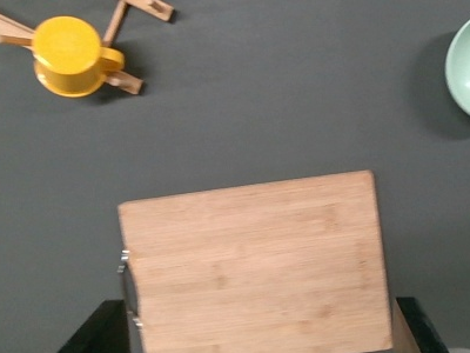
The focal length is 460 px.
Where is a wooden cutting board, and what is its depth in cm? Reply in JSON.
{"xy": [262, 273], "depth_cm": 59.5}
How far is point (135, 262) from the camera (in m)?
0.601
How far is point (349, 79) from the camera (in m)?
0.578
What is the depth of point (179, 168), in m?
0.596
